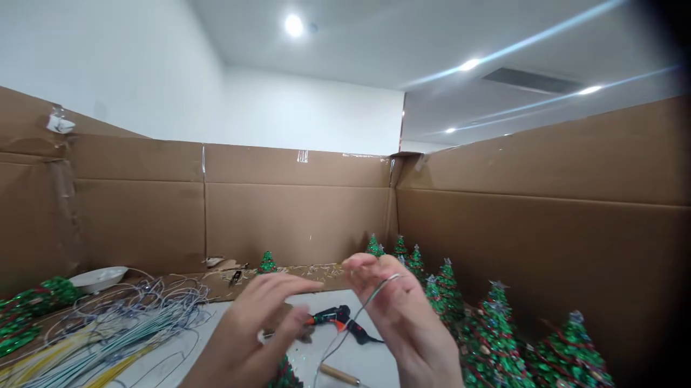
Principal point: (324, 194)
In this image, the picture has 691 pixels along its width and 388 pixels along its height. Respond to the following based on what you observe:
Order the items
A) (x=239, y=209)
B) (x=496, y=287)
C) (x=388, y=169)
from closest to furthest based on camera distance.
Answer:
(x=496, y=287)
(x=239, y=209)
(x=388, y=169)

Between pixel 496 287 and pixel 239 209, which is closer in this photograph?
pixel 496 287

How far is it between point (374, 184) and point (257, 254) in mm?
612

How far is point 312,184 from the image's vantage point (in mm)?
677

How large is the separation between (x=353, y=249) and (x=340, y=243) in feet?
0.264

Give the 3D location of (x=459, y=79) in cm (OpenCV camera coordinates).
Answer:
(146.1, -165.2, 185.2)

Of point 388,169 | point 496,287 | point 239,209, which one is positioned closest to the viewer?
point 496,287

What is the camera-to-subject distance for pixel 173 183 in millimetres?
586

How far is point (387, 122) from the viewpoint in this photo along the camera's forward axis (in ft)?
6.251

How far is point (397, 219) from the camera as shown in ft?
2.605

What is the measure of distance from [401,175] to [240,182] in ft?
2.146

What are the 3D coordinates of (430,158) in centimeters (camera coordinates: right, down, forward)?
(37.3, -16.5, 60.3)

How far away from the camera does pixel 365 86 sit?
1.580 meters

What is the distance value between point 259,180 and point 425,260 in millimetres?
893

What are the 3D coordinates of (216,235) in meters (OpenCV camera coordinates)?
(-0.405, 0.208, 0.644)

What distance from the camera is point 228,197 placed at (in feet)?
2.051

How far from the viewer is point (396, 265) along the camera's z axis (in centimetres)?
16.9

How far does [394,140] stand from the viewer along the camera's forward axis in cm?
214.4

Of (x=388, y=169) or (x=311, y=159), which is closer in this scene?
(x=311, y=159)

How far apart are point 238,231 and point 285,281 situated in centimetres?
56.9

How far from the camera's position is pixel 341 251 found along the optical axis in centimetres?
75.8

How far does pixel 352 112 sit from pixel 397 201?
1386 millimetres
